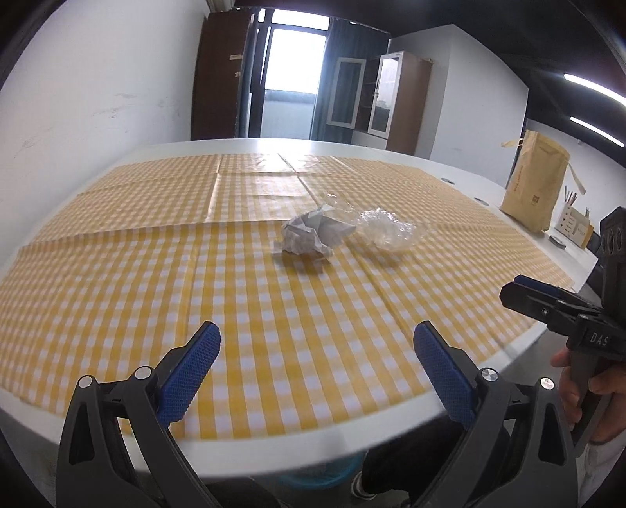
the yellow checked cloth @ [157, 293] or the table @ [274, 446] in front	table
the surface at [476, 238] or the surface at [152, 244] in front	surface at [152, 244]
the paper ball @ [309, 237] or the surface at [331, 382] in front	surface at [331, 382]
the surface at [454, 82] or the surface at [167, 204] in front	surface at [167, 204]
